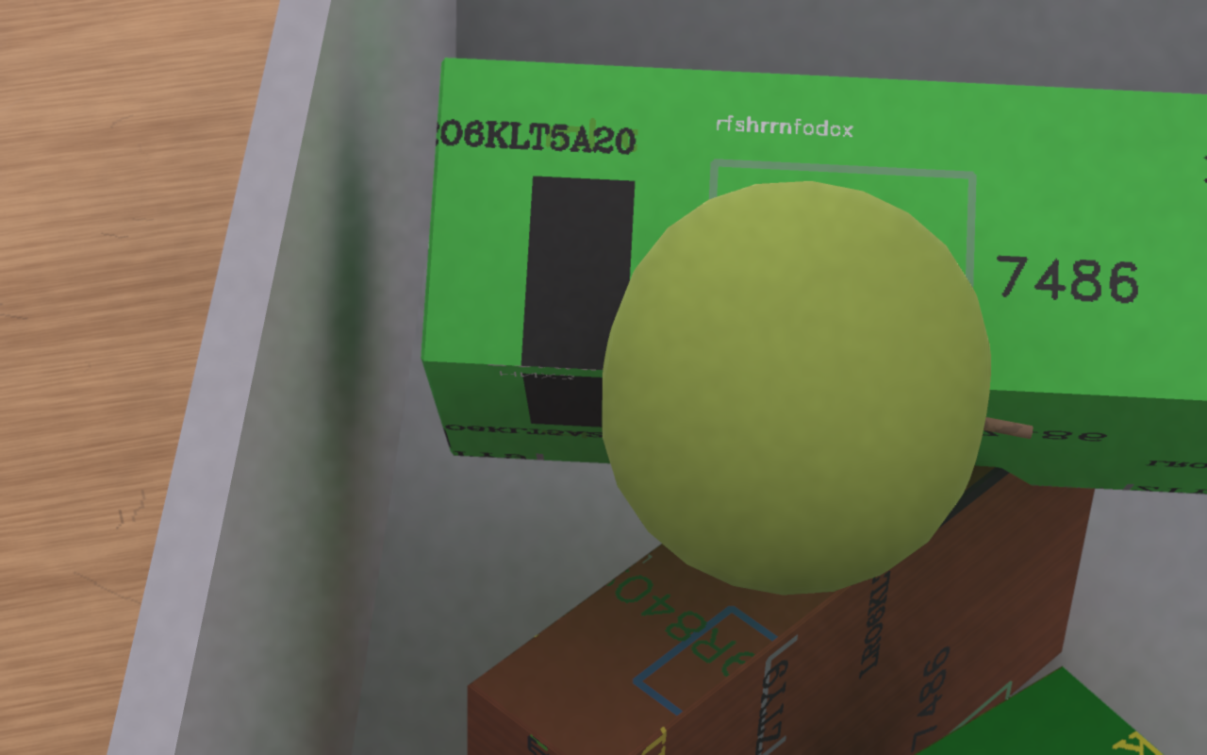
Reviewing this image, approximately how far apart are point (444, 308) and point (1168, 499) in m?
0.277

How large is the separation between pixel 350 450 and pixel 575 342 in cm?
9.8

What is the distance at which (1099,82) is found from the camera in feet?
3.043

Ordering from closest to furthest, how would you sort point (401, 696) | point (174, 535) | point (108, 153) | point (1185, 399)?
point (174, 535), point (1185, 399), point (401, 696), point (108, 153)

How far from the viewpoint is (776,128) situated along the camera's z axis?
0.603 meters

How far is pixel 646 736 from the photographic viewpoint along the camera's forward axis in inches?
23.78

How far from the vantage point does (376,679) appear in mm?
741

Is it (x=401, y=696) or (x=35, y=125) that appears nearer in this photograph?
(x=401, y=696)

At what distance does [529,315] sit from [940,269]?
3.81 inches

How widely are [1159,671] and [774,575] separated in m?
0.243

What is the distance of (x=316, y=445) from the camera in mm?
604

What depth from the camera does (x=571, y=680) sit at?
61.5cm

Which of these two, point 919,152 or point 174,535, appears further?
point 919,152

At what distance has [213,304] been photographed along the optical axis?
0.514 meters

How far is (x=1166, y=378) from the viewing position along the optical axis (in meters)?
0.591

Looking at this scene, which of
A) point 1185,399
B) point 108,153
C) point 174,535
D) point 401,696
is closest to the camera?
point 174,535

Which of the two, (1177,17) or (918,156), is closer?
(918,156)

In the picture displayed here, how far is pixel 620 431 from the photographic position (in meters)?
0.539

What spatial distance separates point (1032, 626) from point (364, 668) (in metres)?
0.166

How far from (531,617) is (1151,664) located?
15.8 cm

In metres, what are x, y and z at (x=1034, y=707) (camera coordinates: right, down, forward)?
(0.094, 0.072, 0.647)

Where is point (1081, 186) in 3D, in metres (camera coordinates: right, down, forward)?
(0.096, -0.039, 0.600)

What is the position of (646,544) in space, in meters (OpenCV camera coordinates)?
(0.011, 0.044, 0.779)
